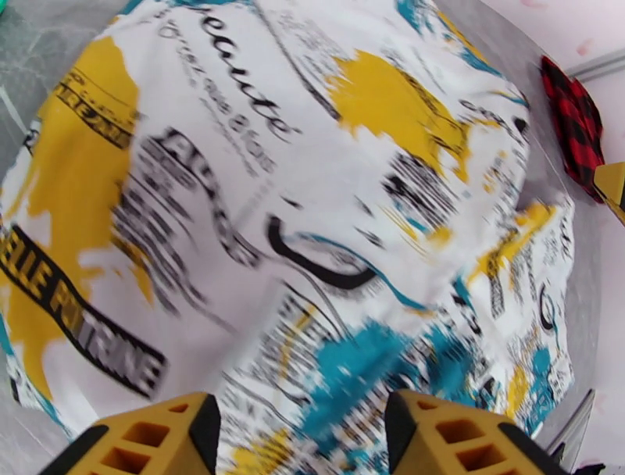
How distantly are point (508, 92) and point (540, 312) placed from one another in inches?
9.63

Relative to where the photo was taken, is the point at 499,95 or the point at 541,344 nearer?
the point at 499,95

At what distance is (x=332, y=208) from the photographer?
0.193 m

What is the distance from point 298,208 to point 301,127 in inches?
2.00

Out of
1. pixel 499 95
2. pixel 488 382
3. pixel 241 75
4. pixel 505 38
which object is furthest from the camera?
pixel 505 38

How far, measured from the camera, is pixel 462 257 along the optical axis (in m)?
0.228

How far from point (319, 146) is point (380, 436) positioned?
0.175 meters

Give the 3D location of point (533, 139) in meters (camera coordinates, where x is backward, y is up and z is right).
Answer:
(-0.316, 0.132, 0.284)

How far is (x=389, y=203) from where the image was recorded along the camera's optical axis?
0.210 meters

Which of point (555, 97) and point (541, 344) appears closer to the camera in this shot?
point (541, 344)

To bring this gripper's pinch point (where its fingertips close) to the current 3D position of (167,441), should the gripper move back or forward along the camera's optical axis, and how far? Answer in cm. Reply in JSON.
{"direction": "back", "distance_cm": 3.1}

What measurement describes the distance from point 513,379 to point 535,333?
7.5 cm

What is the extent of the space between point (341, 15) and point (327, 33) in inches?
1.21

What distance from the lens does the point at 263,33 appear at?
0.183 metres

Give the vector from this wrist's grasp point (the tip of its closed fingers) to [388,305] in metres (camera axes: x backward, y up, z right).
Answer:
(-0.099, 0.012, 0.047)

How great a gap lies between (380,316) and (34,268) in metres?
0.178

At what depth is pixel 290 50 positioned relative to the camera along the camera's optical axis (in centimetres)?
19.1

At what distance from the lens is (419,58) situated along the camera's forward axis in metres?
0.240

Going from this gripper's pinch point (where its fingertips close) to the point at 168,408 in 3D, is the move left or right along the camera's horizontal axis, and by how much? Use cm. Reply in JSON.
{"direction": "left", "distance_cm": 3.9}

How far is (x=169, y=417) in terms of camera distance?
70 millimetres

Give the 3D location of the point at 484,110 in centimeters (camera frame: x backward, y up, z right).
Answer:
(-24.8, 12.3, 16.5)

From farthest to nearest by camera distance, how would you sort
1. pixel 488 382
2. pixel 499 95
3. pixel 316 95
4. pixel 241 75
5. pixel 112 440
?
pixel 499 95, pixel 488 382, pixel 316 95, pixel 241 75, pixel 112 440

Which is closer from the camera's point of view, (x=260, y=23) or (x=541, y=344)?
(x=260, y=23)

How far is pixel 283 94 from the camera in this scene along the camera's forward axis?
0.187m

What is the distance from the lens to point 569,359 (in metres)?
0.344

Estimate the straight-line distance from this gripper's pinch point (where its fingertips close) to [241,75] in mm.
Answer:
175

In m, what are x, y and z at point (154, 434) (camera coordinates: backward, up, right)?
(-0.068, -0.050, -0.040)
